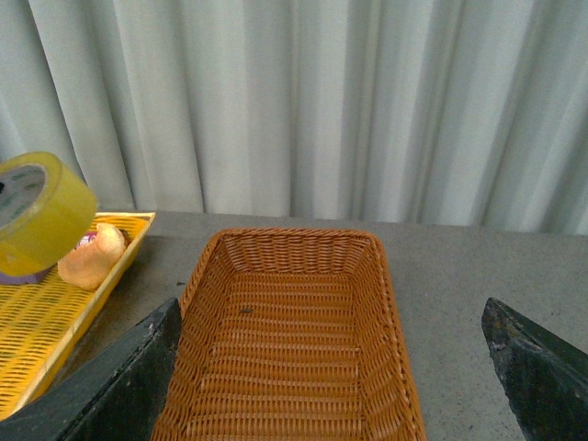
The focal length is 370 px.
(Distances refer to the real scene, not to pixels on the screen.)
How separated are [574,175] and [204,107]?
655 millimetres

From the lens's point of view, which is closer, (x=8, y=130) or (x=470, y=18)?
(x=470, y=18)

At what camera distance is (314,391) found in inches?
14.64

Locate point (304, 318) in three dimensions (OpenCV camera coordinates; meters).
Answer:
(0.013, 0.118, 0.462)

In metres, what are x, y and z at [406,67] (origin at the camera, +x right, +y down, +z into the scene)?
(0.174, -0.244, 0.564)

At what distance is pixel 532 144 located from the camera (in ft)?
2.017

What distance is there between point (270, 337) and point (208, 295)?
0.095m

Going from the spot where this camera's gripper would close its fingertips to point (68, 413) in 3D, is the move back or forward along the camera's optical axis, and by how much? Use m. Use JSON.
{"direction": "back", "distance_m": 0.038}

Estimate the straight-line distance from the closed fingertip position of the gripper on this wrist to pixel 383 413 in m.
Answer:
0.282

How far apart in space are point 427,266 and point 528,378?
20.55 inches

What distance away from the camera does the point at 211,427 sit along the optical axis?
33.9 centimetres

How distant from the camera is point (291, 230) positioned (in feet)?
1.758

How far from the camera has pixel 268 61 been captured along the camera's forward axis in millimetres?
566

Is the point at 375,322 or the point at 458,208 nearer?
the point at 375,322

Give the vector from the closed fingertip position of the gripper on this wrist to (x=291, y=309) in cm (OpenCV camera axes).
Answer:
(-1.1, 8.7, 37.4)

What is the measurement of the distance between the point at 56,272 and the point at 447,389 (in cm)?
56.2

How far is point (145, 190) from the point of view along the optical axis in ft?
2.372

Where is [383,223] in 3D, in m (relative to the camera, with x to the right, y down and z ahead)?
(0.171, -0.003, 0.702)

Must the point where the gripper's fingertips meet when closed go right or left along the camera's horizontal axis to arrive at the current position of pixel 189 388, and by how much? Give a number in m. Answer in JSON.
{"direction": "left", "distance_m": 0.113}

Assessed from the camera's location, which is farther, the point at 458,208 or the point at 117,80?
the point at 458,208

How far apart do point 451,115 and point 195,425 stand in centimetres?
59.1

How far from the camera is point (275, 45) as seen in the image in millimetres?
557

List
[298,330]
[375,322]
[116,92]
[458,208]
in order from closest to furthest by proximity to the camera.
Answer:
[375,322] → [298,330] → [116,92] → [458,208]

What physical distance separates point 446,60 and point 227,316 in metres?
0.516

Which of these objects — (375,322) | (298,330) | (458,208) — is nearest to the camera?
(375,322)

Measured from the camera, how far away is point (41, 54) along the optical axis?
585mm

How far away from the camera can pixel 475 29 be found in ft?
1.776
